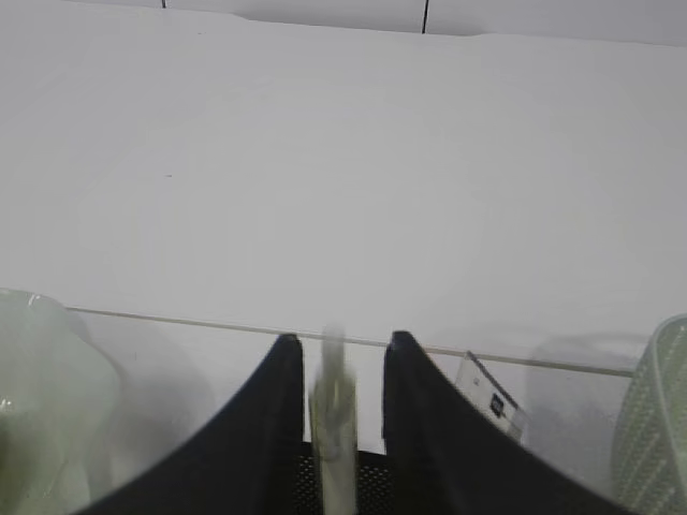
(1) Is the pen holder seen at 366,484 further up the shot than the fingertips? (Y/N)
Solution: N.
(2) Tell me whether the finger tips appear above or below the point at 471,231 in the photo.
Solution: Below.
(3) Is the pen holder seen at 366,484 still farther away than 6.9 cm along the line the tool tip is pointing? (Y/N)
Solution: N.
